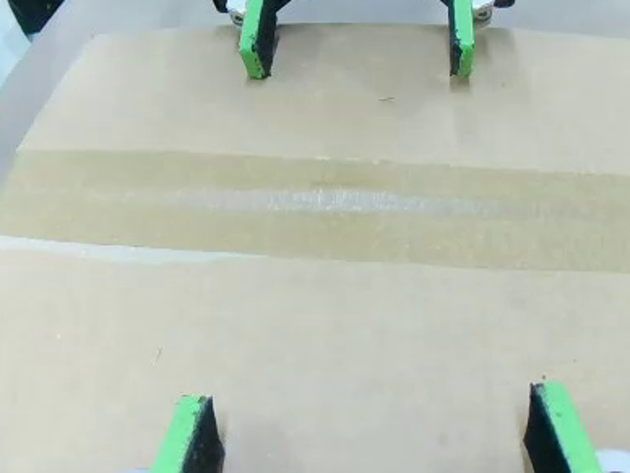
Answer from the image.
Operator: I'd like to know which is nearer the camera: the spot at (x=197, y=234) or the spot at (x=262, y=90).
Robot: The spot at (x=197, y=234) is the nearer one.
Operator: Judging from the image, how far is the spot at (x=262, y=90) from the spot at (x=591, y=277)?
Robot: About 5.9 inches.
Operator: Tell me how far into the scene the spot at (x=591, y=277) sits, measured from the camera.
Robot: 6.6 inches from the camera.
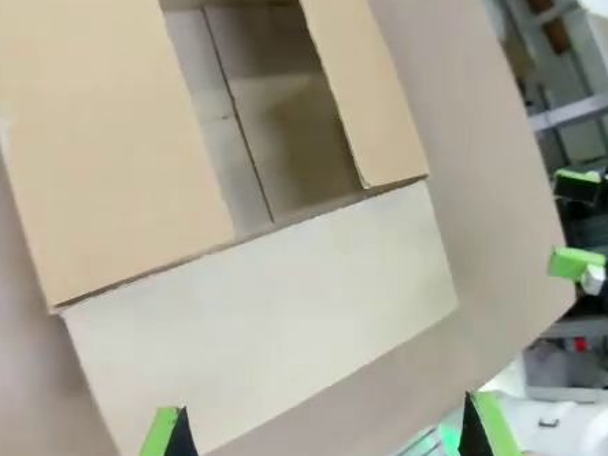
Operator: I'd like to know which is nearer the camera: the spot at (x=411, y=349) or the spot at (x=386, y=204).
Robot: The spot at (x=386, y=204) is the nearer one.
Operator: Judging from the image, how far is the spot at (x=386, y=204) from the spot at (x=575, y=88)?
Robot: About 128.6 inches.
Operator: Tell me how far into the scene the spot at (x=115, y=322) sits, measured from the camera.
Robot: 11.9 inches from the camera.
